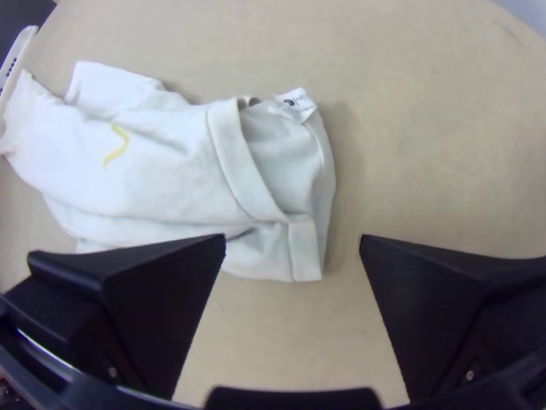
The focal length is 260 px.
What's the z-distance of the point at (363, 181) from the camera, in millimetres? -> approx. 157 millimeters
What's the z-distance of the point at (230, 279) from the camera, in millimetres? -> approx. 171 millimeters
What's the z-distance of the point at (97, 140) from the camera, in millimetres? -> approx. 144 millimeters
